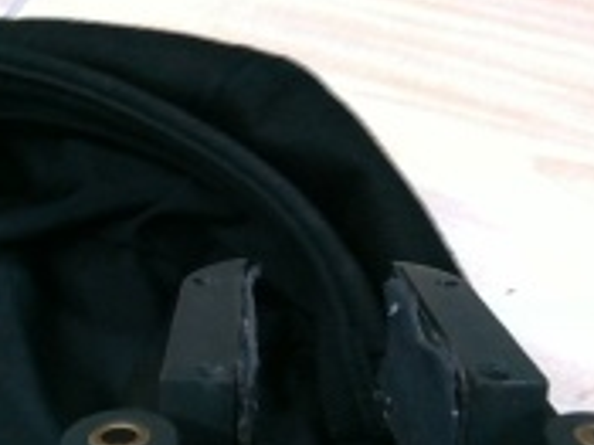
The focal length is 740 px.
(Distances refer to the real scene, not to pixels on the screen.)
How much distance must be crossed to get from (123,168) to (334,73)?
0.325ft

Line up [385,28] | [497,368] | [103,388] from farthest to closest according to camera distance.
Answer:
[385,28] > [103,388] > [497,368]

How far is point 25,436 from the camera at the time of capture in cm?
17.3

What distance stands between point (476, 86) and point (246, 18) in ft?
0.289

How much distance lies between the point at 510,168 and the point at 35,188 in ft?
0.496

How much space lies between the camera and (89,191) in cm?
20.3

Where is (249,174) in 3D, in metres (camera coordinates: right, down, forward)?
(-0.011, -0.010, 0.164)

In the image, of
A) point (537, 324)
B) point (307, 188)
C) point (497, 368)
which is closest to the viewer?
point (497, 368)

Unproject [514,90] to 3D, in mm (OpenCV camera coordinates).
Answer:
(75, -46, 266)

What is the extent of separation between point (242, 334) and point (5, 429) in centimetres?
11.4

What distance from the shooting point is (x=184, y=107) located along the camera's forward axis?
0.175 metres

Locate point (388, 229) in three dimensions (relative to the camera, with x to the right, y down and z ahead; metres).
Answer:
(0.019, 0.002, 0.161)

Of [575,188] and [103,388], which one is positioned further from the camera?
[575,188]

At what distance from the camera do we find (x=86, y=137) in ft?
0.643

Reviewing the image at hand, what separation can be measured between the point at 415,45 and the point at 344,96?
3.5 cm

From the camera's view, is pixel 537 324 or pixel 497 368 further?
pixel 537 324

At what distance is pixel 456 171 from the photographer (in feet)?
0.817

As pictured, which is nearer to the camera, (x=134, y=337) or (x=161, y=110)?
(x=161, y=110)

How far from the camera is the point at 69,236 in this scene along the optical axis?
20.7 centimetres

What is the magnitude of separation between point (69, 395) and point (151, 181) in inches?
2.39

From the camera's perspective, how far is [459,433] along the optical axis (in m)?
0.077

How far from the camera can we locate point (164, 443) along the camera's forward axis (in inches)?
2.70

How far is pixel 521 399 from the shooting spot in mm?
76
